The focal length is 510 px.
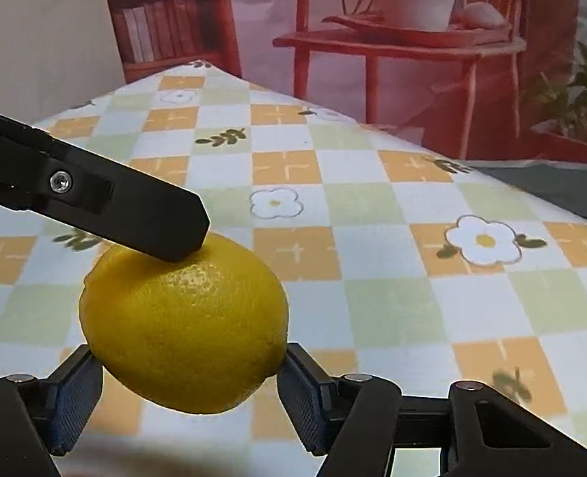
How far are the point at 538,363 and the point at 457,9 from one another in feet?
2.327

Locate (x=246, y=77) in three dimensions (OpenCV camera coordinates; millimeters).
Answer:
(-75, -278, 852)

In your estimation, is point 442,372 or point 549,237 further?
point 549,237

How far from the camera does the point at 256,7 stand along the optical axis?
778 mm

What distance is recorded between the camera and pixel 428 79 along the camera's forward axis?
2.827 feet

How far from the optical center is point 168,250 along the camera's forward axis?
11.3cm

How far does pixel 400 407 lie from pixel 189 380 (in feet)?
0.182

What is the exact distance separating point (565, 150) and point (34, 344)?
101.6 cm

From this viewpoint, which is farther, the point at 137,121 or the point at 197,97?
the point at 197,97

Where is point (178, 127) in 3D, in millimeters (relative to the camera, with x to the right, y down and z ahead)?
(-112, -110, 488)

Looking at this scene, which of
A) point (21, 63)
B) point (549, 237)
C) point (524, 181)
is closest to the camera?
point (549, 237)

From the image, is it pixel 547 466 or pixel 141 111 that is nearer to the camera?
pixel 547 466

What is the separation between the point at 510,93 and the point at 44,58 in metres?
1.060

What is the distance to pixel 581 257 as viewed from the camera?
322mm

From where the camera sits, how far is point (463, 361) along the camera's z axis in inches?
10.26

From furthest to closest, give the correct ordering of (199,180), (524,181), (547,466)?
(524,181) → (199,180) → (547,466)

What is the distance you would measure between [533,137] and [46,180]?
100.5 cm

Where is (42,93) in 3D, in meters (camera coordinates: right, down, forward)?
(-0.631, -0.378, 1.155)

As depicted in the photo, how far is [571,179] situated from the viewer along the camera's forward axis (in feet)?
3.217

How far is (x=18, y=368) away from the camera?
25.6cm

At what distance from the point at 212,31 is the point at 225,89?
29.4 centimetres

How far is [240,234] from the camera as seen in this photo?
1.150ft

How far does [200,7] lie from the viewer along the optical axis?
76.9 cm
